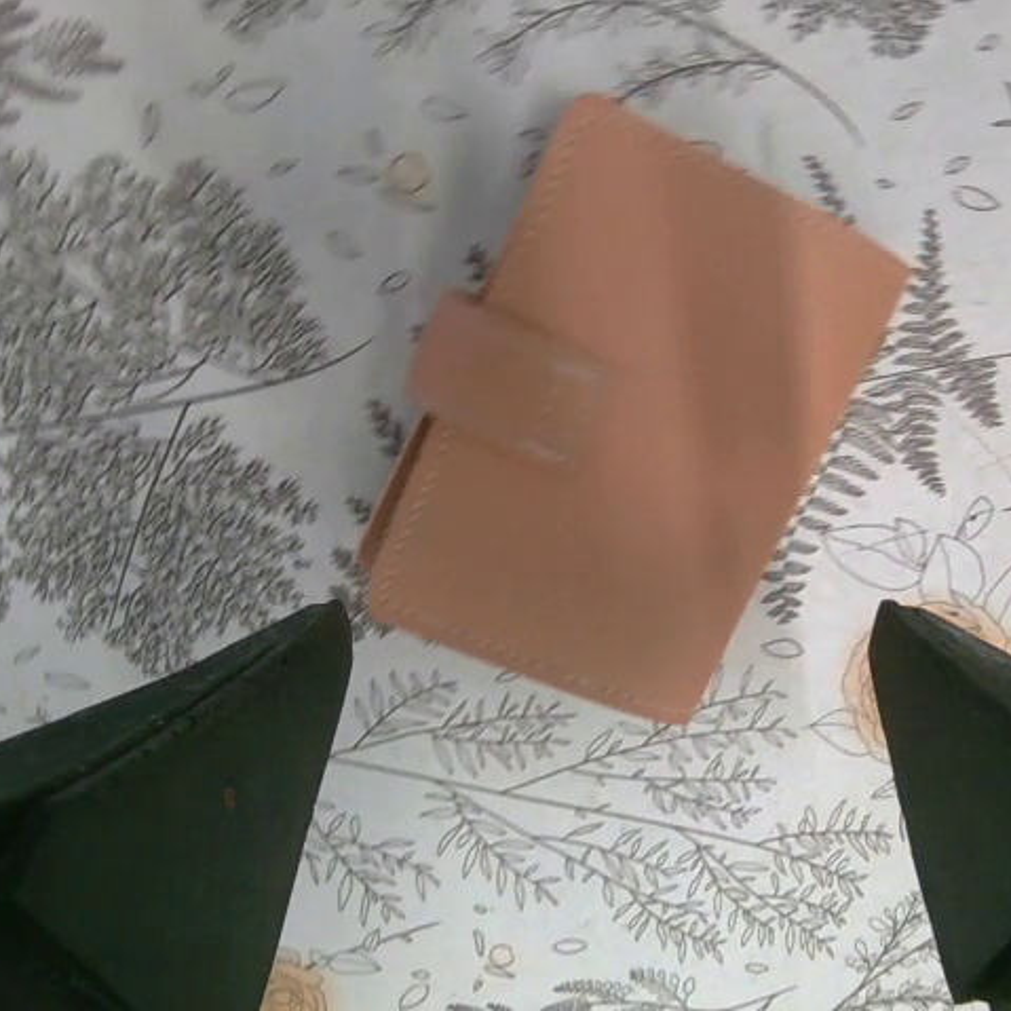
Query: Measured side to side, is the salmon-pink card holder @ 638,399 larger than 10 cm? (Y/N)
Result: N
